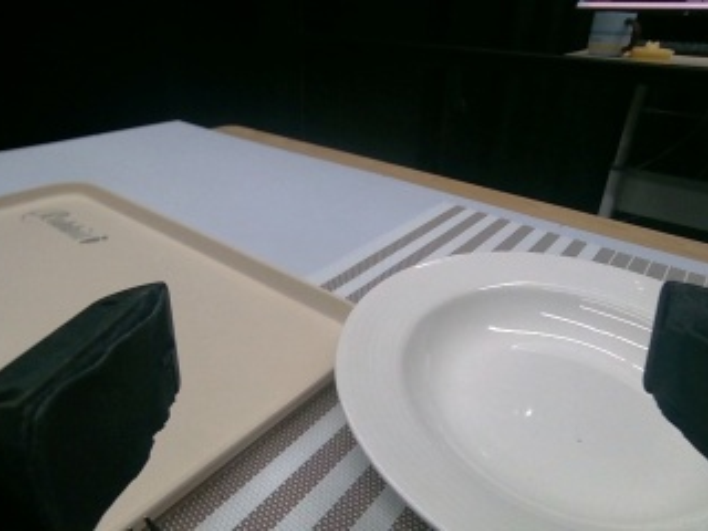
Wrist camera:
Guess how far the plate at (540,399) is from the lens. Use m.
0.226 m
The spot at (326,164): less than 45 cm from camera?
no
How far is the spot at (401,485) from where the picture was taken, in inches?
6.0 in
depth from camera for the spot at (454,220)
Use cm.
43.3 cm
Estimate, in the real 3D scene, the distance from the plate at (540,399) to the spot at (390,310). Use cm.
8.4 cm
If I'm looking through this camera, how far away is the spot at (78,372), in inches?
2.5 in
